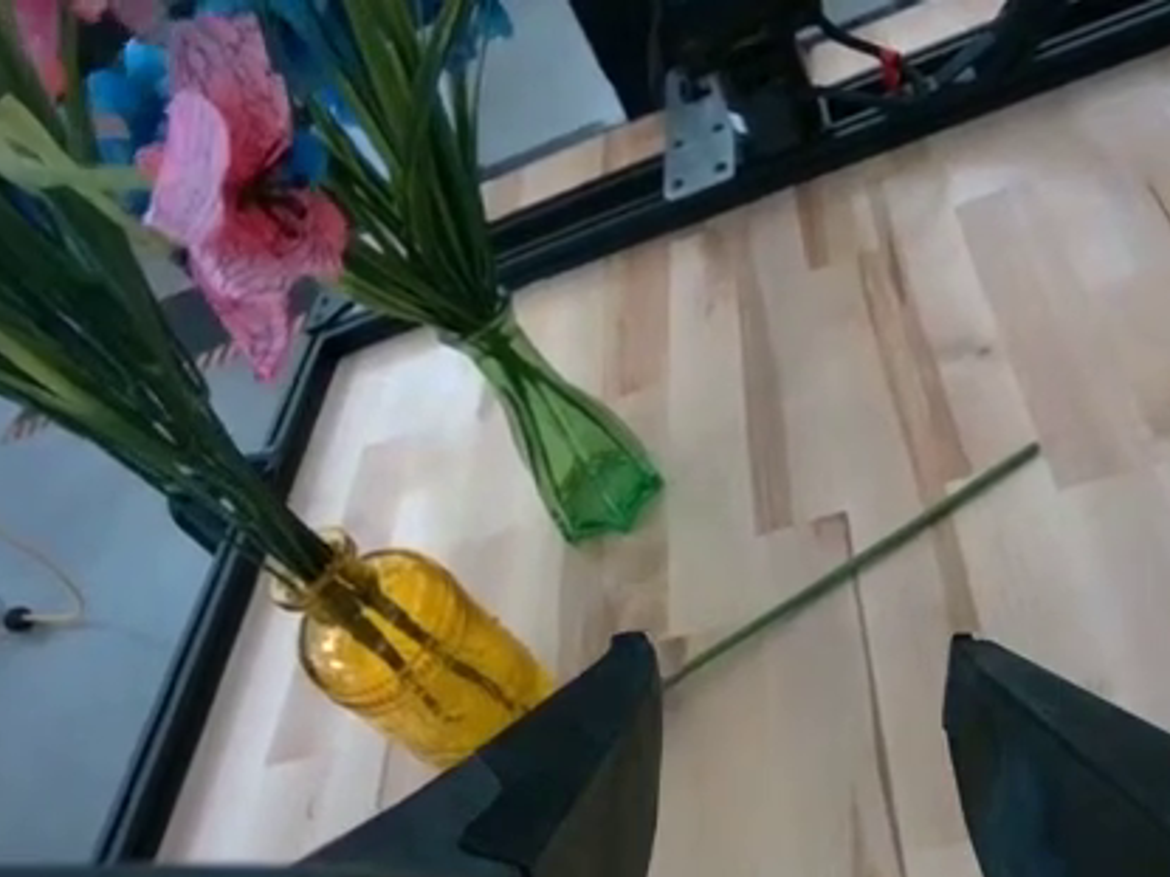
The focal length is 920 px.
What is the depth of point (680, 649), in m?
0.399
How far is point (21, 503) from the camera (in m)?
2.745
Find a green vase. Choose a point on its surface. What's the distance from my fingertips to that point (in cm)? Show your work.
Where the fingertips would meet: at (809, 675), depth ≈ 11.0 cm
Green vase: at (582, 449), depth ≈ 43.5 cm
Ahead = object depth − fingertip depth = 43.5 − 11.0 = 32.5 cm
Right of the fingertips ≈ -7.8 cm
Down from the fingertips ≈ -5.1 cm
Distance = √(ahead² + right² + down²) = √(32.5² + (-7.8)² + (-5.1)²) = 33.8 cm
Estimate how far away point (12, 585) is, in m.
2.463
